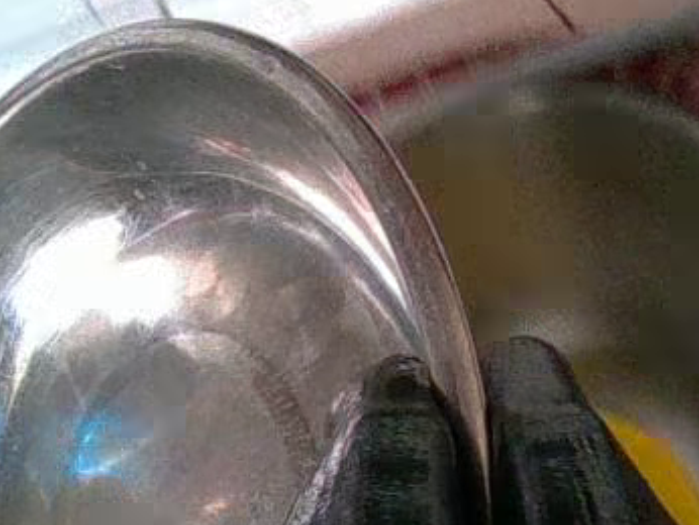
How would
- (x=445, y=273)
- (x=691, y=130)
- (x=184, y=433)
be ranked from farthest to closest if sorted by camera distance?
1. (x=691, y=130)
2. (x=184, y=433)
3. (x=445, y=273)

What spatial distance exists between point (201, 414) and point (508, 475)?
0.091 m

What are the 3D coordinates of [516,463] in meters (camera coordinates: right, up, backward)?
(0.014, -0.018, -0.069)

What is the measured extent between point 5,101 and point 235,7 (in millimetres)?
207

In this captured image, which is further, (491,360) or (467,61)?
(467,61)

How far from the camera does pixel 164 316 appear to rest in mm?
161

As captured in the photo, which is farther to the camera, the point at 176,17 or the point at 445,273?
the point at 176,17

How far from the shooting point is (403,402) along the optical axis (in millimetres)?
78

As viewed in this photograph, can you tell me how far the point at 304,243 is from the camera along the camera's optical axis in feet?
0.442

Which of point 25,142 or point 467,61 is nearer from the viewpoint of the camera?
point 25,142

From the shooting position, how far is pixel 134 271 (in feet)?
0.548

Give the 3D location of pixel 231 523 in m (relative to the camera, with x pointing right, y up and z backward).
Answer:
(-0.021, -0.045, -0.138)

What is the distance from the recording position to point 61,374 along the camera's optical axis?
0.175 meters

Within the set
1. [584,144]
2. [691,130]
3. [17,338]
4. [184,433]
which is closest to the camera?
[184,433]

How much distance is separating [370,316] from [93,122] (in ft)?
0.239

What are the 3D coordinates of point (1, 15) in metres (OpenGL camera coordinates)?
(-0.143, 0.101, -0.346)

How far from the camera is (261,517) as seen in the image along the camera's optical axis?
13.3cm

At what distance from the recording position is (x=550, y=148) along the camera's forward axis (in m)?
0.277

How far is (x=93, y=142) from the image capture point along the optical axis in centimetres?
16.1

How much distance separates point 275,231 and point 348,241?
2.2 centimetres

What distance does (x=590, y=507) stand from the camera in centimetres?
6.3

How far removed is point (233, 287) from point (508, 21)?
0.673 feet

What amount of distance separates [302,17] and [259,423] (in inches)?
10.03
